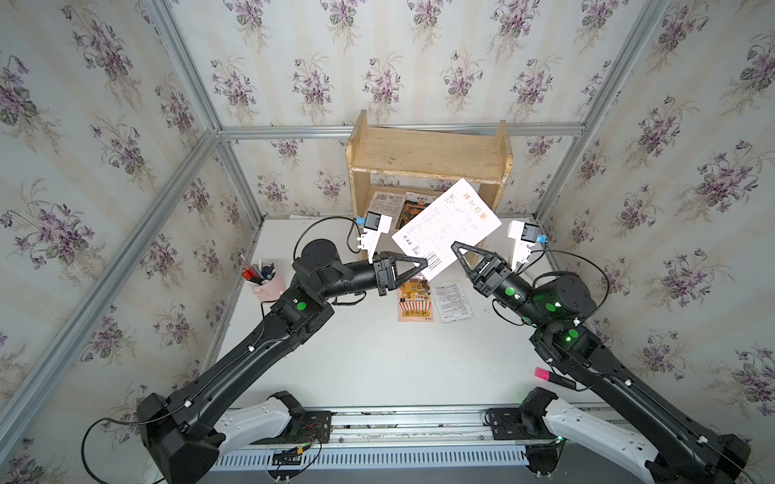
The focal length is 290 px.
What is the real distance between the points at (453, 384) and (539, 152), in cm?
84.4
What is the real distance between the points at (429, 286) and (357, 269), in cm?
53.5
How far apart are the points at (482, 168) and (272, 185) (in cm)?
80.1
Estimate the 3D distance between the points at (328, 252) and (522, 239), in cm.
32.9
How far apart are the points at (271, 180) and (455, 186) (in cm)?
83.2
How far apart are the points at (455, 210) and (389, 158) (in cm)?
30.8
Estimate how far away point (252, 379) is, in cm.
44.7
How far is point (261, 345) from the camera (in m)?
0.45
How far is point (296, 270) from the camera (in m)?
0.46
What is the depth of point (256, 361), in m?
0.44
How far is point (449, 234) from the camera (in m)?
0.55
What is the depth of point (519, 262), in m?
0.53
